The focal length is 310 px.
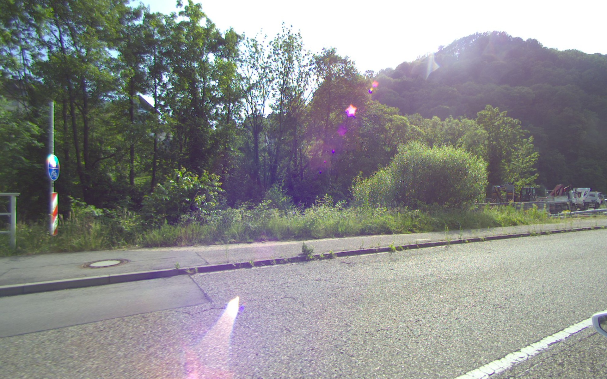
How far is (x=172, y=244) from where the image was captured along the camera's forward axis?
756 centimetres

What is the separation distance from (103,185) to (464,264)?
15857mm

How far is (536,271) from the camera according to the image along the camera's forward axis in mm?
6039

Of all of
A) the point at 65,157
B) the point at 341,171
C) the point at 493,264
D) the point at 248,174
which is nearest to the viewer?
the point at 493,264

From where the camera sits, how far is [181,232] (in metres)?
7.98

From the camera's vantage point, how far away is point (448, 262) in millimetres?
6584

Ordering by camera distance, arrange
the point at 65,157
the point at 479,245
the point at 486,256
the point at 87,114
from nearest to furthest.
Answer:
the point at 486,256
the point at 479,245
the point at 87,114
the point at 65,157

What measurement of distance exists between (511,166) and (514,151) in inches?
464

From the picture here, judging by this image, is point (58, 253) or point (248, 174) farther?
point (248, 174)

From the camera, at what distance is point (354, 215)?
11554 millimetres

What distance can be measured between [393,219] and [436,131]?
25.6 meters

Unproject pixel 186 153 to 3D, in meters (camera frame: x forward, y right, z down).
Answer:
(18.05, -6.91, -2.17)

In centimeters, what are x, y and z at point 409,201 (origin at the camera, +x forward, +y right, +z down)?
(1635, 544, 48)

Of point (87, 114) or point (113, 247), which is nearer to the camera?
point (113, 247)

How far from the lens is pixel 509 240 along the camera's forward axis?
31.7 feet

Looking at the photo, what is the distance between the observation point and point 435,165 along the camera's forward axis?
1539 cm

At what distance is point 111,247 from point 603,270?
34.6 feet

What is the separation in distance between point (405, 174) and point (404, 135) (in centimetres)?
1859

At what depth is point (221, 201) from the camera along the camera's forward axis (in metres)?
10.6

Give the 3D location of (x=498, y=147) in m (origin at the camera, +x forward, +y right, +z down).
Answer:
(44.74, 27.70, -6.21)

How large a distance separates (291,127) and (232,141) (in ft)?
31.8

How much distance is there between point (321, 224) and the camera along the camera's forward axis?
978 centimetres

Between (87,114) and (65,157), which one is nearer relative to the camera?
(87,114)
